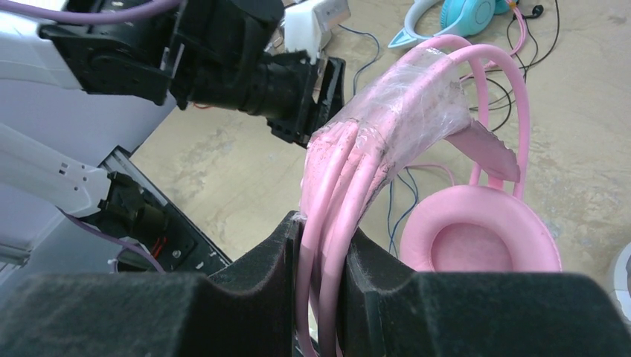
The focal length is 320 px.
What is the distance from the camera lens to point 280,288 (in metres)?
0.078

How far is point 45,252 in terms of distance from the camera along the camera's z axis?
2.241ft

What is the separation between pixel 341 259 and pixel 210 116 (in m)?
0.677

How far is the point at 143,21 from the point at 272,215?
1.125 ft

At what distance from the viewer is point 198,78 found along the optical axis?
0.274 meters

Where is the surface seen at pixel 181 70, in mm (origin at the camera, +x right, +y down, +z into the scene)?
(-118, -96, 270)

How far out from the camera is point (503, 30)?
0.535 metres

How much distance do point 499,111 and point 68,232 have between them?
86.4 centimetres

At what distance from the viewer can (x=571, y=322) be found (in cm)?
3.1

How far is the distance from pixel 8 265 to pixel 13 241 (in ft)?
0.189

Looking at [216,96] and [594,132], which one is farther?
[594,132]

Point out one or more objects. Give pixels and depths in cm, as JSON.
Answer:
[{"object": "pink headphones", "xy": [417, 104], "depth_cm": 10.3}]

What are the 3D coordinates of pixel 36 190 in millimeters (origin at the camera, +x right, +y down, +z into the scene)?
(-358, 9, 402)

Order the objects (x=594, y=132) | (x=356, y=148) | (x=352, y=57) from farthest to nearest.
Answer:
1. (x=352, y=57)
2. (x=594, y=132)
3. (x=356, y=148)

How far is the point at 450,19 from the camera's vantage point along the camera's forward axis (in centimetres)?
52.0

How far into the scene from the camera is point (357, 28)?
663mm

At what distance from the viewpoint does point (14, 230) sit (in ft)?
2.247

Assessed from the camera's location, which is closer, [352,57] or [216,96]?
[216,96]
